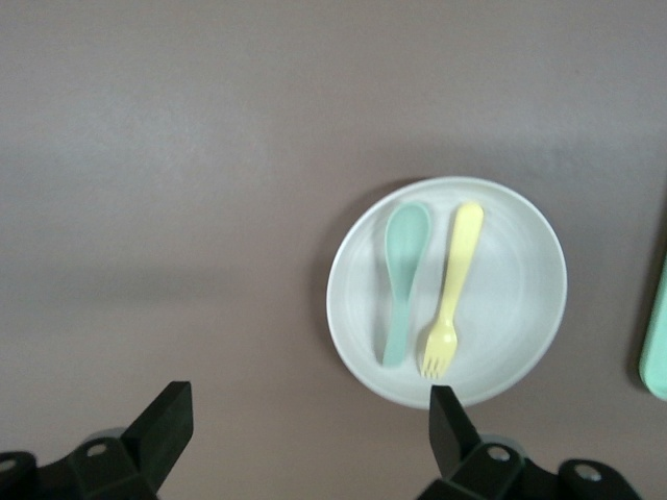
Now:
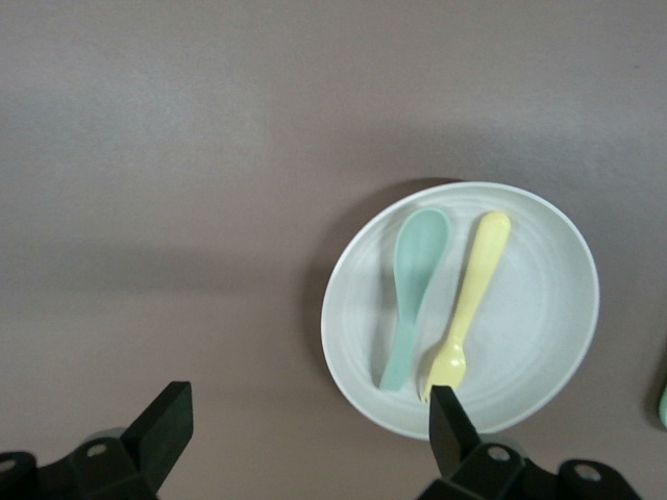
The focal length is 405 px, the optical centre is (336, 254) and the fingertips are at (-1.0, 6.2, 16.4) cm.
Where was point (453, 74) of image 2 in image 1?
[422, 89]
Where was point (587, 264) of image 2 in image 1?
[552, 243]
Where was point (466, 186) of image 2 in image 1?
[442, 182]
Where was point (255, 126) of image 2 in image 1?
[260, 146]
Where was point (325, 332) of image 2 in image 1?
[331, 318]
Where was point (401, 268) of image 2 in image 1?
[392, 257]
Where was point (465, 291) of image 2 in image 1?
[450, 273]
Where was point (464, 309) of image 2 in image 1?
[451, 290]
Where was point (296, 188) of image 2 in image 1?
[298, 195]
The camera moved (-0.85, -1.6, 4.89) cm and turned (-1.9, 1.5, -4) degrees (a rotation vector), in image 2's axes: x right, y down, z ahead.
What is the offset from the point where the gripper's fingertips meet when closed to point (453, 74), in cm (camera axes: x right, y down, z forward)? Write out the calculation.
In image 1: (422, 89)
Lens distortion: small
Without the rotation = (422, 89) rotated by (1.9, -1.5, 4) degrees = (424, 80)
Disparity in x = 424 − 453 = -29 px
Pixels from centre = 424 − 336 = 88 px
Depth = (focal length × move right − pixels from centre × move ahead) / disparity = (405 × (-0.85) − 88 × 4.89) / (-29) = (-344.25 − 430.32) / (-29) = -774.57 / (-29) = 26.7 cm
Right of the camera ≈ 7.8 cm
Down from the camera ≈ -12.0 cm
From the fingertips = (right, down, depth) − fingertips = (7.8, -12.0, 26.7) − (-1.0, 6.2, 16.4) = (8.8, -18.2, 10.3) cm
Between the fingers? no
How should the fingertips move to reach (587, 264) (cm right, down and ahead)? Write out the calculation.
In image 1: (552, 243)
Lens distortion: small
Without the rotation = (552, 243) rotated by (1.9, -1.5, 4) degrees = (539, 244)
Disparity in x = 539 − 587 = -48 px
Pixels from centre = 539 − 336 = 203 px
Depth = (focal length × move right − pixels from centre × move ahead) / disparity = (405 × (-0.85) − 203 × 4.89) / (-48) = (-344.25 − 992.67) / (-48) = -1336.92 / (-48) = 27.9 cm
Right of the camera = (x − centre x) × depth / focal length = (587 − 336) × 27.9 / 405 = 17.3 cm
Down from the camera = (y − centre y) × depth / focal length = (264 − 254) × 27.9 / 405 = 0.7 cm
From the fingertips = (right, down, depth) − fingertips = (17.3, 0.7, 27.9) − (-1.0, 6.2, 16.4) = (18.3, -5.5, 11.5) cm
Between the fingers? no
